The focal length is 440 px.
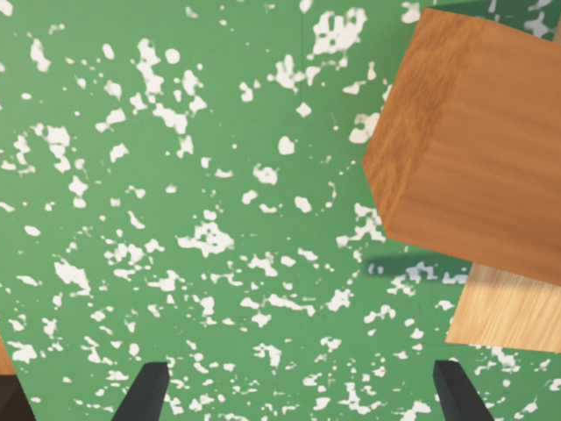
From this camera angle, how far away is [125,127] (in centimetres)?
14.2

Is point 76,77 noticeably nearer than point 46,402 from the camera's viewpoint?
Yes

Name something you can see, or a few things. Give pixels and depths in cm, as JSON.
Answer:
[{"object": "cube", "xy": [511, 147], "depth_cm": 9.0}]

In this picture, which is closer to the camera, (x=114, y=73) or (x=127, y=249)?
(x=114, y=73)

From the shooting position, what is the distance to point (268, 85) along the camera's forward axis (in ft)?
0.44

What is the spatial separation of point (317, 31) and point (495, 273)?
0.11 metres

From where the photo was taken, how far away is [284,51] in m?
0.13

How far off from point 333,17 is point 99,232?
0.359 ft

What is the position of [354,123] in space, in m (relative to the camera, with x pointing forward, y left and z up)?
(0.138, -0.024, 0.028)

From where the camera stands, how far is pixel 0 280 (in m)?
0.17

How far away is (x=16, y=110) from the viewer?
0.14 metres

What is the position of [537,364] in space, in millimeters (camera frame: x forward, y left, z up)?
(183, -110, -66)

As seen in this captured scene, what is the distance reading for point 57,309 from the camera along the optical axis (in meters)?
0.18

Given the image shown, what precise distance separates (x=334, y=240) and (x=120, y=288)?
0.09m

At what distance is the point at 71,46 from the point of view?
13.2 centimetres

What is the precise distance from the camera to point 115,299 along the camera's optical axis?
0.17m

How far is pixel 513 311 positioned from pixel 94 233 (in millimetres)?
164
